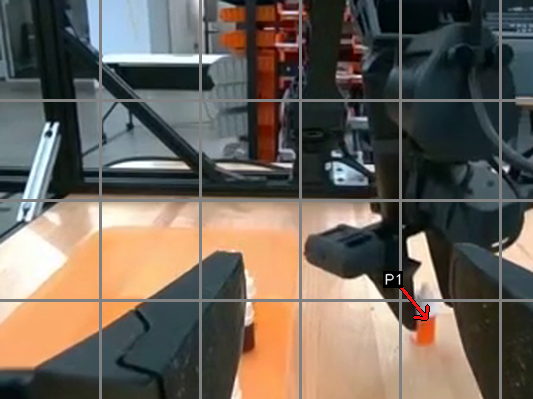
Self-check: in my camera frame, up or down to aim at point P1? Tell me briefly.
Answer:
Down from the camera's view.
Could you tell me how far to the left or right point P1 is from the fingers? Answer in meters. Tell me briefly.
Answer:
Roughly 0.091 meters right for point P1.
